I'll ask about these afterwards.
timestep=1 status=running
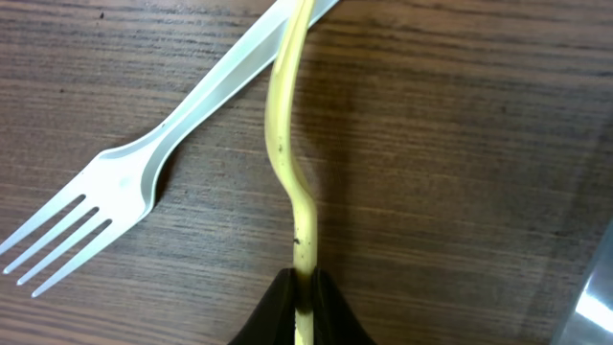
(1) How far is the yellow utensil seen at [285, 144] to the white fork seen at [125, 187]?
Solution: Approximately 59 millimetres.
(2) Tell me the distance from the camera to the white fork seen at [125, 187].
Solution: Approximately 105 millimetres.
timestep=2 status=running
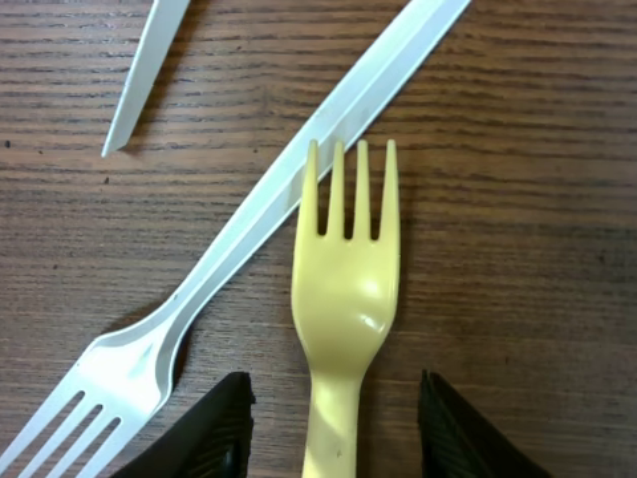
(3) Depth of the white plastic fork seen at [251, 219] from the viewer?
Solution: Approximately 107 millimetres.
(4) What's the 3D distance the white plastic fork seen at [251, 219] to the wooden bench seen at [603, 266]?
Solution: Approximately 86 millimetres.
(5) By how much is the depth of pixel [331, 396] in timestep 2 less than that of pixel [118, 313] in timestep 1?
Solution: 34 millimetres.
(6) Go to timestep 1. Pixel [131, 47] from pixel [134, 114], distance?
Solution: Approximately 21 millimetres.
